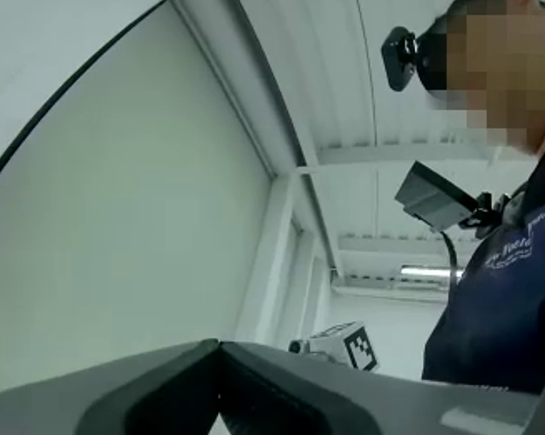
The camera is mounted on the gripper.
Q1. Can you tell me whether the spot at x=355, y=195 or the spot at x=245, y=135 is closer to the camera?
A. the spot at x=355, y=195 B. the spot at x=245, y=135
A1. B

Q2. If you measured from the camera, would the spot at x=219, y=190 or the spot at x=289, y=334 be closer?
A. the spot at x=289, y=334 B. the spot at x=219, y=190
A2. B

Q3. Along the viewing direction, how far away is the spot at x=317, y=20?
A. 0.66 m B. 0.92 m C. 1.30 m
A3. C

